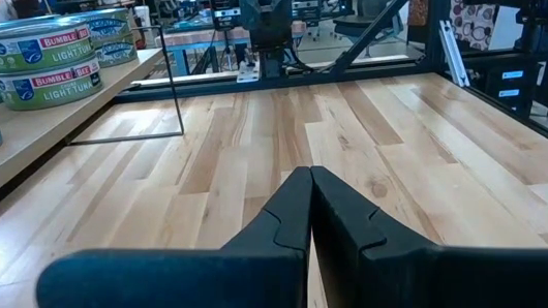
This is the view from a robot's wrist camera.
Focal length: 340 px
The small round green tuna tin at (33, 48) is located 10.8 inches from the end effector's fingertips.
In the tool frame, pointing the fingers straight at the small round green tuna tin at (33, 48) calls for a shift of 8.3 inches left and 0.9 inches up.
